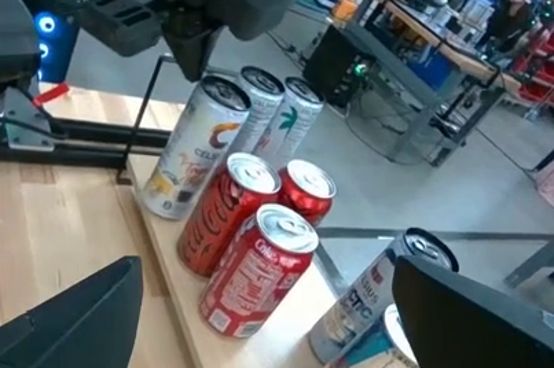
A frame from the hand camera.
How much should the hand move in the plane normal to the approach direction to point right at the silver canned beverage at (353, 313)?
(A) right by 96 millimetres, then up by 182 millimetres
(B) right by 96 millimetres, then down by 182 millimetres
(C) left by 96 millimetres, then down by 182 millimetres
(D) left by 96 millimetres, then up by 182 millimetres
(B) right by 96 millimetres, then down by 182 millimetres
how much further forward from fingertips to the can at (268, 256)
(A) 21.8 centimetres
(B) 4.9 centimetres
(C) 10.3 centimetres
(A) 21.8 centimetres
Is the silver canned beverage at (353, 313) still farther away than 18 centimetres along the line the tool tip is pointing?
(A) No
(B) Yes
(B) Yes
